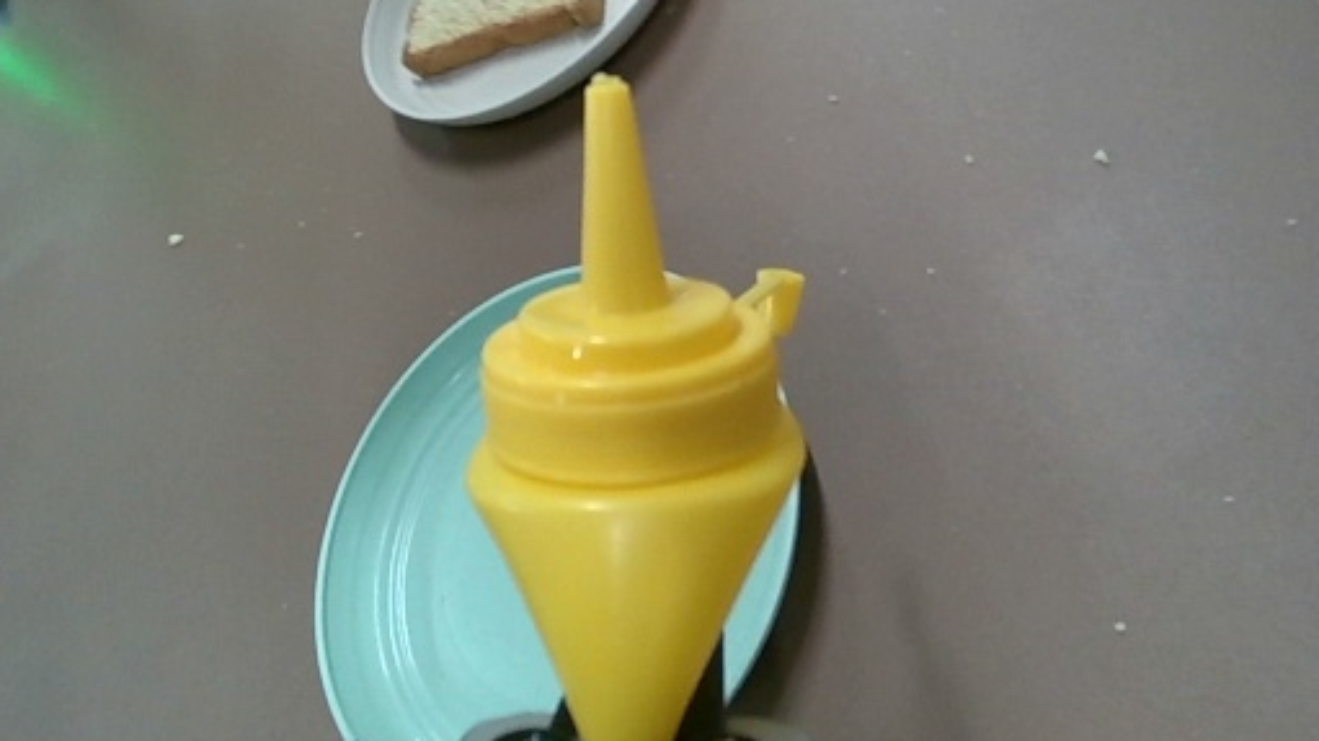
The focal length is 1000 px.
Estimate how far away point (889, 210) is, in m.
0.368
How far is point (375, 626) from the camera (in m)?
0.371
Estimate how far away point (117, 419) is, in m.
0.527
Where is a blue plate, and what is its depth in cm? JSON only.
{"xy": [429, 649], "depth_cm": 36.3}
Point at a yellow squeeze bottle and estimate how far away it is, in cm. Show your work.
Position in the image: (636, 463)
Opposite edges: (472, 463), (756, 548)
Apparent size = sqrt((756 - 472)**2 + (548 - 463)**2) = 296 px
Physical size ~ 3.7 cm
Distance = focal length * physical size / apparent size = 1000 * 3.7 / 296 = 12.5 cm
